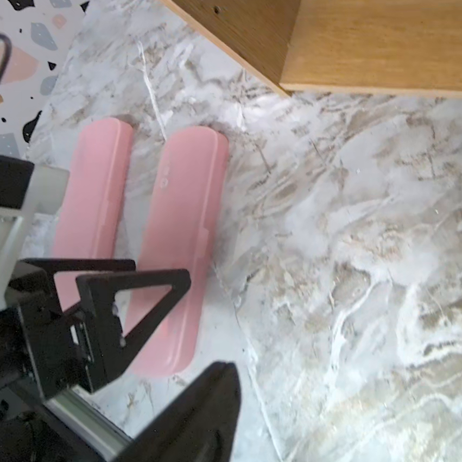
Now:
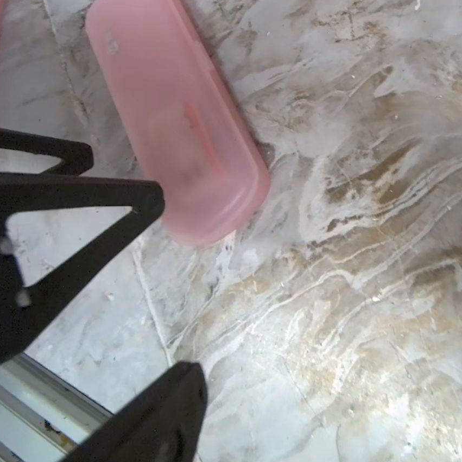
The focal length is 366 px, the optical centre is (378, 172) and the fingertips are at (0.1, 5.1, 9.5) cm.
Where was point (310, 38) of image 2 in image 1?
[396, 176]
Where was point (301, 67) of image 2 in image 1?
[389, 202]
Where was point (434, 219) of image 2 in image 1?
out of view
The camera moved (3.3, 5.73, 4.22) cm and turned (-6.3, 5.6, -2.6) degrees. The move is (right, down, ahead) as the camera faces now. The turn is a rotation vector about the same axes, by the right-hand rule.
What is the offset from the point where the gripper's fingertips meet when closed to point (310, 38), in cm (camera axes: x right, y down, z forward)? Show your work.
Same point in image 1: (396, 176)
Lens distortion: small, but non-square pixels can throw off triangulation
Depth by eye ≈ 25.6 cm
Right of the camera ≈ -4.7 cm
Down from the camera ≈ -8.7 cm
From the fingertips = (right, down, depth) − fingertips = (-4.7, -8.7, 25.6) − (0.1, 5.1, 9.5) = (-4.8, -13.8, 16.1) cm
Would the fingertips close on that exact spot? no
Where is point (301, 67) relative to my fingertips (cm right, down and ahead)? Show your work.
Same point in image 1: (389, 202)
Lens distortion: small, but non-square pixels can throw off triangulation
Depth by eye ≈ 25.4 cm
Right of the camera ≈ -5.3 cm
Down from the camera ≈ -6.8 cm
From the fingertips = (right, down, depth) − fingertips = (-5.3, -6.8, 25.4) − (0.1, 5.1, 9.5) = (-5.4, -11.9, 15.9) cm
Would the fingertips close on that exact spot? no
